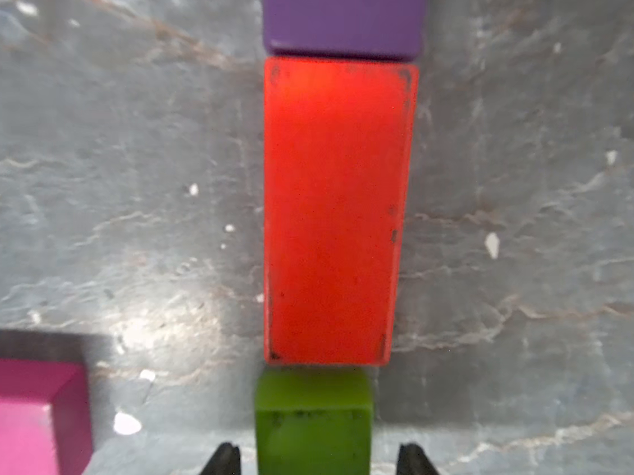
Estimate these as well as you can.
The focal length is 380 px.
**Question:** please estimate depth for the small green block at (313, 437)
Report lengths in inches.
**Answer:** Estimated at 3.6 in.

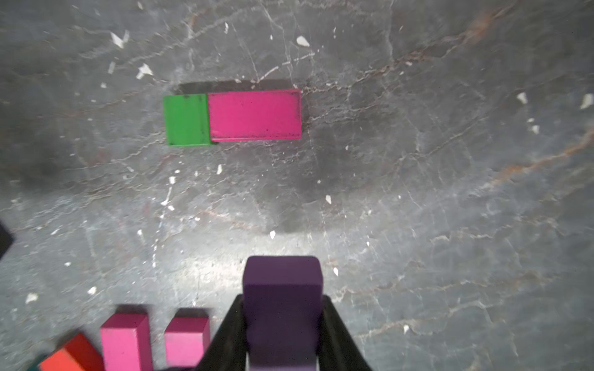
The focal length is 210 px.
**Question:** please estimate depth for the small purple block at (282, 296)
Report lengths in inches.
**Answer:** Estimated at 3.1 in.

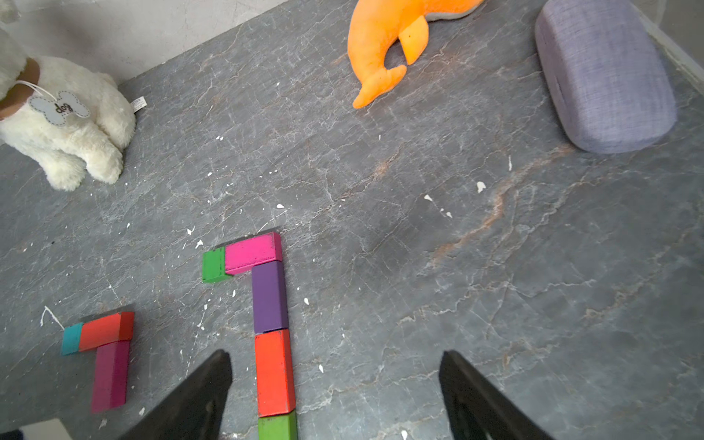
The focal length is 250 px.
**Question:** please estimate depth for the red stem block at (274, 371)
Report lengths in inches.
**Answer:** Estimated at 8.5 in.

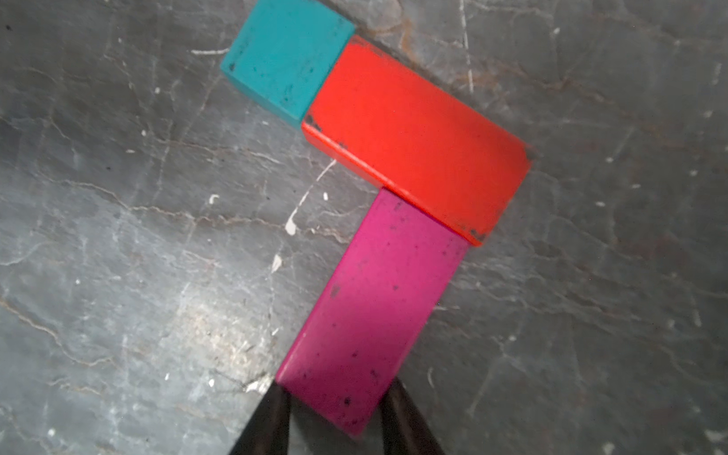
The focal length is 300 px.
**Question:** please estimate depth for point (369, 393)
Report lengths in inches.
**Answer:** Estimated at 3.3 in.

